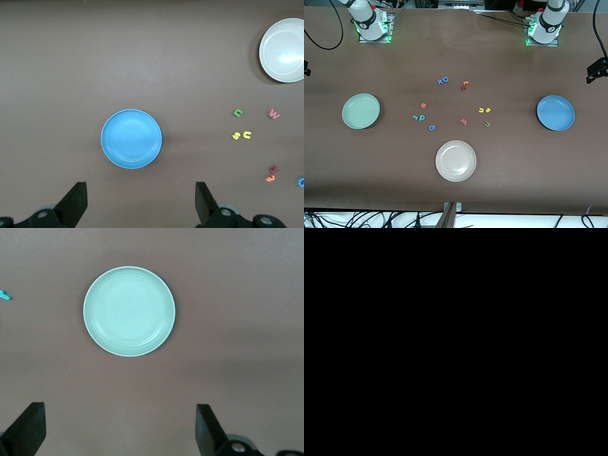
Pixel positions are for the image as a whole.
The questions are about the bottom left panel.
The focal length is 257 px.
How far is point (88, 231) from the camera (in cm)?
54.8
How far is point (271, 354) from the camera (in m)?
0.586
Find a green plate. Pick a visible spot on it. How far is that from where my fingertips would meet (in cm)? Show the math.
Where the fingertips would meet: pixel (123, 409), depth ≈ 16.4 cm
Green plate: pixel (128, 310), depth ≈ 57.3 cm
Forward = object depth - fingertip depth = 57.3 - 16.4 = 40.9 cm
Right of the fingertips ≈ -1.4 cm
Down from the fingertips ≈ -7.3 cm
Total distance = √(forward² + right² + down²) = √(40.9² + (-1.4)² + (-7.3)²) = 41.6 cm
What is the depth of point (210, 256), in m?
0.550
